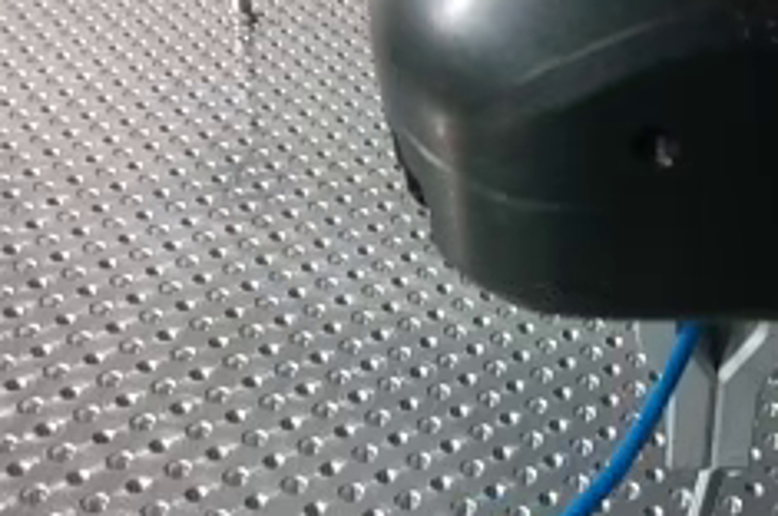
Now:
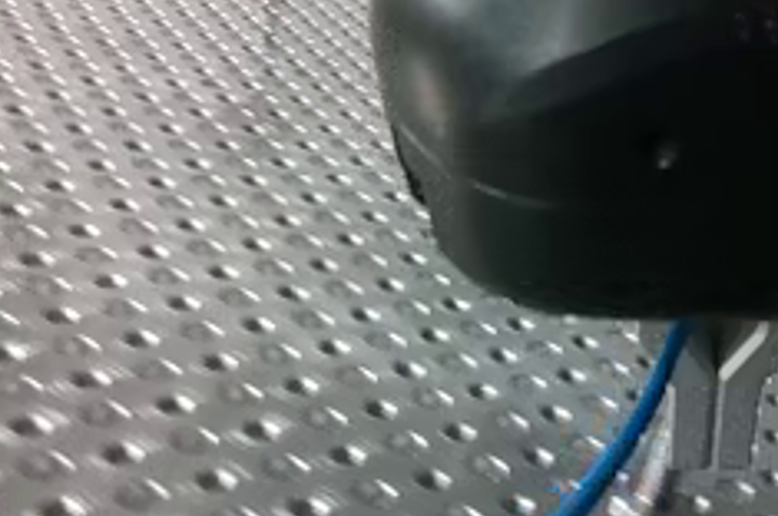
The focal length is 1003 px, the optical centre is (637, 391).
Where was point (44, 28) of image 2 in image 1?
[115, 192]
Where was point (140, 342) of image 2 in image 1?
[313, 509]
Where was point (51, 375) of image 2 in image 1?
out of view
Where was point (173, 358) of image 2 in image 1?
out of view
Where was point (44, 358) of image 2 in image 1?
out of view
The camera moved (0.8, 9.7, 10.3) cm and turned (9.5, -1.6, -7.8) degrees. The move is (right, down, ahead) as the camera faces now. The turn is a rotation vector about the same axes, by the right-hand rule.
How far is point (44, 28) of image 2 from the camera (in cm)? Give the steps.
Match in image 1: (115, 192)
Lens distortion: small
Corrected for the turn = (115, 192) rotated by (-9.5, 1.6, 7.8) degrees = (181, 298)
Parallax in y = 298 - 28 = 270 px
Pixels from centre = 298 - 391 = -93 px
Depth = (focal length * move down - pixels from centre * move ahead) / parallax = (1003 * 9.7 - (-93) * 10.3) / 270 = (9729.1 - (-957.9)) / 270 = 10687 / 270 = 39.6 cm
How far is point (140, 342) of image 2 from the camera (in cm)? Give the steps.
Match in image 1: (313, 509)
Lens distortion: small
Corrected for the turn = (313, 509) rotated by (-9.5, 1.6, 7.8) degrees = (310, 635)
Parallax in y = 635 - 342 = 293 px
Pixels from centre = 635 - 391 = 244 px
Depth = (focal length * move down - pixels from centre * move ahead) / parallax = (1003 * 9.7 - 244 * 10.3) / 293 = (9729.1 - 2513.2) / 293 = 7215.9 / 293 = 24.6 cm
